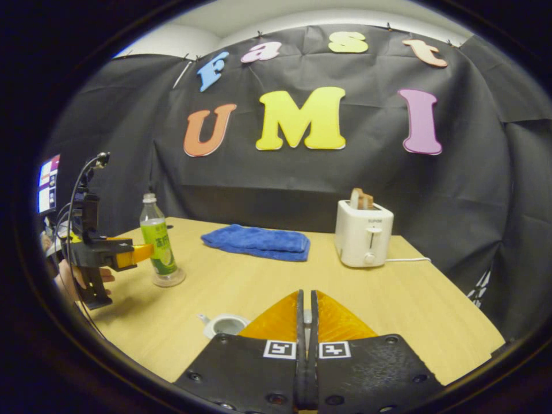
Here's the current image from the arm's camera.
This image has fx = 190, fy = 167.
> i need the depth for the wooden table @ [286, 276]
I need it in centimeters. A rough figure will do. Answer in a sentence.
Seen from the camera, the wooden table @ [286, 276] lies at a depth of 41cm.
> Can you tell me which is farther away, the spot at [242, 298] or the white teapot @ [223, 325]? Answer in a sentence.
Of the spot at [242, 298] and the white teapot @ [223, 325], the camera is farther from the spot at [242, 298].
> Camera-to-bottle @ [158, 244] range (centimeters)? A rough figure will do. Answer in a sentence.
The photo places the bottle @ [158, 244] at a depth of 33cm.
